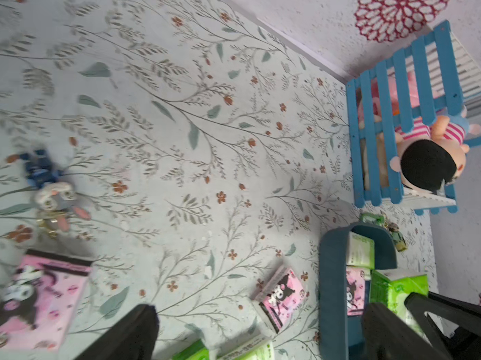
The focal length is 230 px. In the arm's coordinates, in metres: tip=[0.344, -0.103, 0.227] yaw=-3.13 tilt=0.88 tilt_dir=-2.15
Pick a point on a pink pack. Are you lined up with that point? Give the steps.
Pink pack: pixel (34, 313)
Where the gripper would land if lowered straight down: (161, 268)
Offset right in the image ≈ -0.104 m
Offset up in the image ≈ -0.029 m
Image right, in the arm's axes = (cos(yaw), sin(yaw)) = (cos(-3.13), sin(-3.13)) = (-1.000, -0.012)
Image up, in the arm's axes = (-sin(yaw), cos(yaw)) = (0.012, -1.000)
Move = offset right · image right + offset up · image up = -0.104 · (-1.000, -0.012) + (-0.029) · (0.012, -1.000) = (0.104, 0.030) m
New position = tip + move = (0.344, -0.103) + (0.104, 0.030) = (0.448, -0.073) m
Length of the move = √(0.104² + 0.030²) = 0.108 m
Lined up (within 0.02 m)? 0.108 ≥ 0.02, so no
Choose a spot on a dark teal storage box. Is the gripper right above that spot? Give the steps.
Dark teal storage box: pixel (342, 339)
Where the gripper would land if lowered straight down: (161, 268)
Offset right in the image ≈ 0.265 m
Offset up in the image ≈ -0.112 m
Image right, in the arm's axes = (cos(yaw), sin(yaw)) = (cos(-3.13), sin(-3.13)) = (-1.000, -0.012)
Image up, in the arm's axes = (-sin(yaw), cos(yaw)) = (0.012, -1.000)
Move = offset right · image right + offset up · image up = 0.265 · (-1.000, -0.012) + (-0.112) · (0.012, -1.000) = (-0.266, 0.109) m
New position = tip + move = (0.344, -0.103) + (-0.266, 0.109) = (0.078, 0.006) m
Length of the move = √((-0.266)² + 0.109²) = 0.287 m
Lined up (within 0.02 m)? 0.287 ≥ 0.02, so no
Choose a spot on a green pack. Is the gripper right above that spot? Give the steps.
Green pack: pixel (394, 283)
Where the gripper would land if lowered straight down: (161, 268)
Offset right in the image ≈ 0.188 m
Offset up in the image ≈ -0.011 m
Image right, in the arm's axes = (cos(yaw), sin(yaw)) = (cos(-3.13), sin(-3.13)) = (-1.000, -0.012)
Image up, in the arm's axes = (-sin(yaw), cos(yaw)) = (0.012, -1.000)
Move = offset right · image right + offset up · image up = 0.188 · (-1.000, -0.012) + (-0.011) · (0.012, -1.000) = (-0.188, 0.009) m
New position = tip + move = (0.344, -0.103) + (-0.188, 0.009) = (0.156, -0.094) m
Length of the move = √((-0.188)² + 0.009²) = 0.188 m
Lined up (within 0.02 m)? 0.188 ≥ 0.02, so no
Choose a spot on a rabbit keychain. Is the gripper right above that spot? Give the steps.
Rabbit keychain: pixel (55, 197)
Where the gripper would land if lowered straight down: (161, 268)
Offset right in the image ≈ -0.106 m
Offset up in the image ≈ 0.069 m
Image right, in the arm's axes = (cos(yaw), sin(yaw)) = (cos(-3.13), sin(-3.13)) = (-1.000, -0.012)
Image up, in the arm's axes = (-sin(yaw), cos(yaw)) = (0.012, -1.000)
Move = offset right · image right + offset up · image up = -0.106 · (-1.000, -0.012) + 0.069 · (0.012, -1.000) = (0.107, -0.068) m
New position = tip + move = (0.344, -0.103) + (0.107, -0.068) = (0.451, -0.171) m
Length of the move = √(0.107² + (-0.068)²) = 0.127 m
Lined up (within 0.02 m)? 0.127 ≥ 0.02, so no
